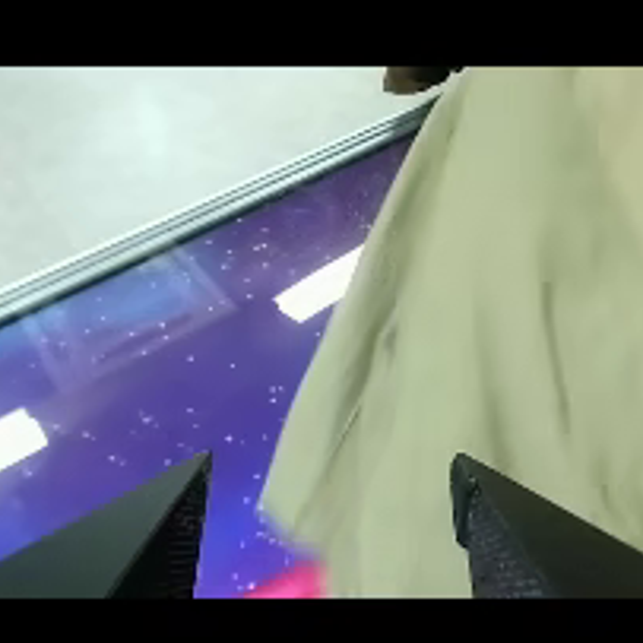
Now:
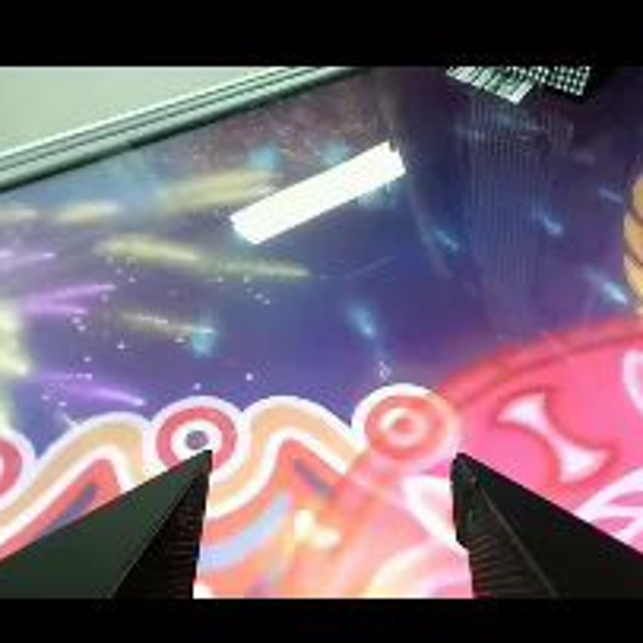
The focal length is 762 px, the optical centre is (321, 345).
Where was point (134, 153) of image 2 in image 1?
[179, 250]
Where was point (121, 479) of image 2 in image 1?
hidden
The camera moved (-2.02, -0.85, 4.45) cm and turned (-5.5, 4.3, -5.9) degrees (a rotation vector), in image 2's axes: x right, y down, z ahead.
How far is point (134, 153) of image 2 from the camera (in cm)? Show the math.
In image 1: (179, 250)
Lens distortion: small
Without the rotation = (179, 250) rotated by (5.5, -4.3, 5.9) degrees = (131, 155)
Disparity in x = 131 - 134 = -3 px, too small to triangulate
Depth: about 82.2 cm
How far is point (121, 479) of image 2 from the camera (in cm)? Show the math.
In image 1: hidden, so can't triangulate
Depth: about 53.8 cm
